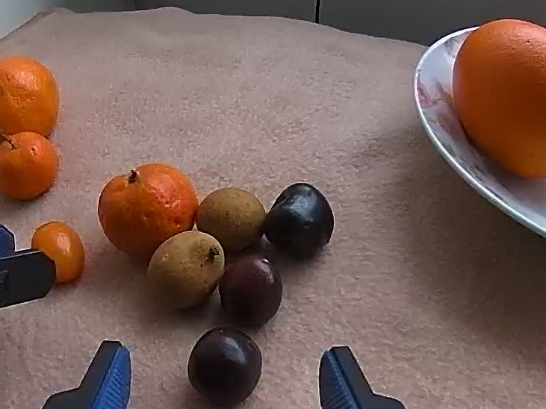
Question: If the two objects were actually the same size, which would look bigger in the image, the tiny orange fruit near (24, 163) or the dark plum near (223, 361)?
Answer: The dark plum

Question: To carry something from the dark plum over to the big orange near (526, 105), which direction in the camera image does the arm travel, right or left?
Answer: Right

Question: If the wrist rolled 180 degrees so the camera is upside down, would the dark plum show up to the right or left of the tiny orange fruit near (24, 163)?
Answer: Left

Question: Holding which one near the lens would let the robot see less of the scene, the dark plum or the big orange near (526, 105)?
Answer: The big orange

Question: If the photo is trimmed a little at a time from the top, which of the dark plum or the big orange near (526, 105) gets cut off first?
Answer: The big orange

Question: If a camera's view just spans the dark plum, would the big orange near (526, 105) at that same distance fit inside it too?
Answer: No

